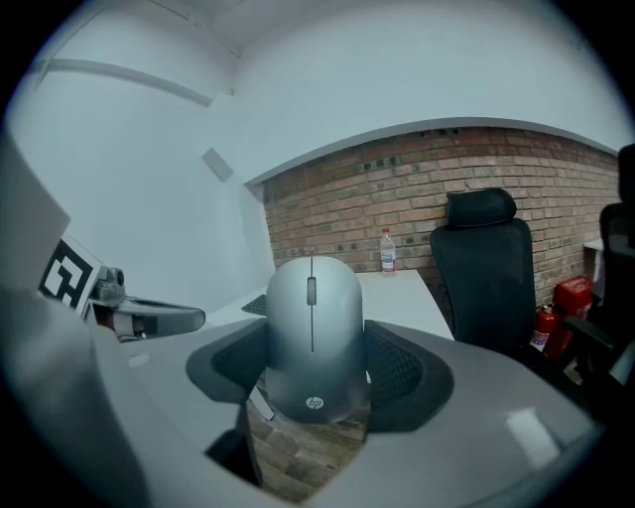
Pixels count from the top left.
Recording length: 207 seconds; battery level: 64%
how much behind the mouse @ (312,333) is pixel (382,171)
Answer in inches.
23.9
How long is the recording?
207 seconds
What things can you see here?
I can see an HP computer mouse, a plastic bottle, a white desk, black office chairs, a fire extinguisher, a red box and a brick wall.
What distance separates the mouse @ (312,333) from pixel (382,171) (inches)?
32.6
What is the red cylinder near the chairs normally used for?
Putting out fires
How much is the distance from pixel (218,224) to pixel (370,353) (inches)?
37.8
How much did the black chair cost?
I can't tell what the chair cost just from a photo.
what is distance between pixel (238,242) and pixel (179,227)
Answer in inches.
13.8
